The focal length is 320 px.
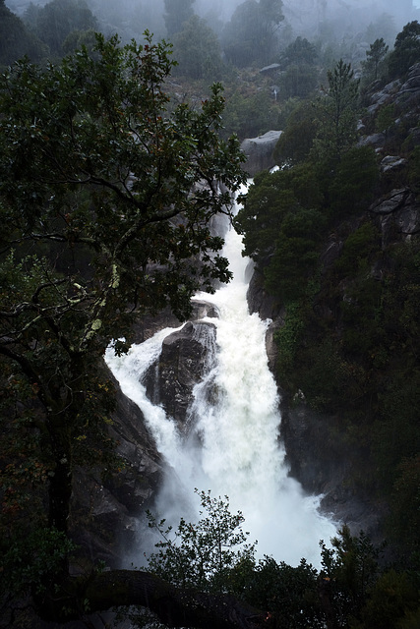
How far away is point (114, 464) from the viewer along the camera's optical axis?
5.84 meters

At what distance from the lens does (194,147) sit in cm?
497

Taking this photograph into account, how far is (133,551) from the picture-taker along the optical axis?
12438mm

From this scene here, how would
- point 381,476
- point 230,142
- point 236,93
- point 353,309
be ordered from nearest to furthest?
point 230,142 < point 381,476 < point 353,309 < point 236,93

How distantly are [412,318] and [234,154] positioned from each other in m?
11.9

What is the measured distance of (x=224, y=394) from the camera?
17.2 m

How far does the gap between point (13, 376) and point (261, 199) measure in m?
17.7

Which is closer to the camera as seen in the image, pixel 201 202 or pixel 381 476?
pixel 201 202

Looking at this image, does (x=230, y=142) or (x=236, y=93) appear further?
(x=236, y=93)

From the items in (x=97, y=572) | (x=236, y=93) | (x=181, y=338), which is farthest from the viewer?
(x=236, y=93)

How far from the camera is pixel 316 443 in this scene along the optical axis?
15.9 metres

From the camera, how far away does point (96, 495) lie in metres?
12.4

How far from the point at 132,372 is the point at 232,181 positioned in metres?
14.8

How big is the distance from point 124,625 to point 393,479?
35.0 feet

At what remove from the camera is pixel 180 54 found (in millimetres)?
54469

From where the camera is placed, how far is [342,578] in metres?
5.42

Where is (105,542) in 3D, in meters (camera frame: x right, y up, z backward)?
(-3.89, -8.49, -11.90)

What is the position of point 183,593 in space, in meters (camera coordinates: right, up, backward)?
(-0.39, -4.07, -4.66)

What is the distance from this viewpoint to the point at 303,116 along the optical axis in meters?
29.0

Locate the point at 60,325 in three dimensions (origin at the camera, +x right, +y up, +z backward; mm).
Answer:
(-2730, -207, -5828)

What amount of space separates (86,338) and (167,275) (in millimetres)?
2307

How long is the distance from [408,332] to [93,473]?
14164mm

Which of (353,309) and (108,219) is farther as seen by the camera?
(353,309)
